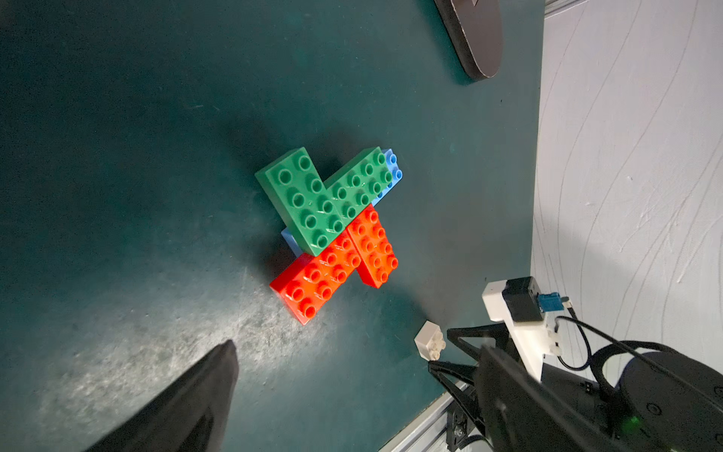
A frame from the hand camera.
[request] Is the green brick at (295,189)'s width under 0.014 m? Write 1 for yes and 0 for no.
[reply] 0
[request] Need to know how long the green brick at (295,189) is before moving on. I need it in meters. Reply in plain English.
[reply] Judging from the image, the green brick at (295,189) is about 0.060 m long.
